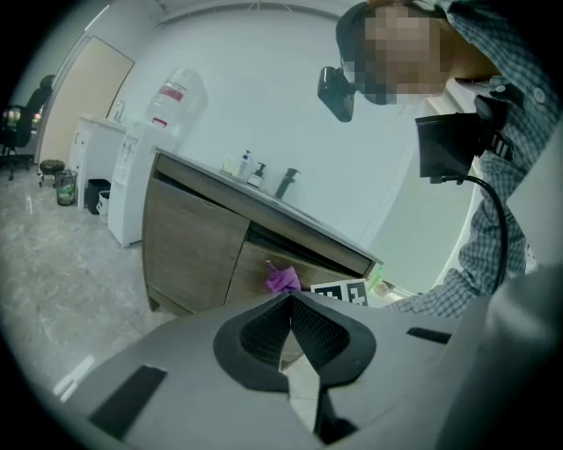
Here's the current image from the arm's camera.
I'm wondering how far the cloth located at (283, 279) is from the point at (319, 302).
(A) 23.7 centimeters (B) 42.2 centimeters
(A)
Give the depth of the point at (364, 293) relative to the camera.
(A) 20.0 centimeters (B) 33.9 centimeters
(A)
i need the depth for the cloth located at (283, 279)
(A) 50.7 centimeters (B) 83.2 centimeters (C) 30.9 centimeters (D) 18.9 centimeters
(C)
Can you estimate how far the point at (385, 216) is from the point at (364, 293)?
(A) 84.7 centimeters (B) 55.0 centimeters (C) 130.6 centimeters
(A)
Say the depth of the point at (319, 302).
(A) 8.7 centimeters (B) 17.9 centimeters
(A)
Report the depth value at the point at (385, 216).
(A) 20.2 centimeters (B) 40.3 centimeters (C) 80.3 centimeters (D) 10.1 centimeters
(C)
Of the point at (200, 214) and the point at (327, 168), which one is farther from the camera?
(A) the point at (327, 168) (B) the point at (200, 214)
(A)
What's the camera's distance to the point at (214, 305)?
(A) 19.1 centimeters (B) 40.0 centimeters
(B)
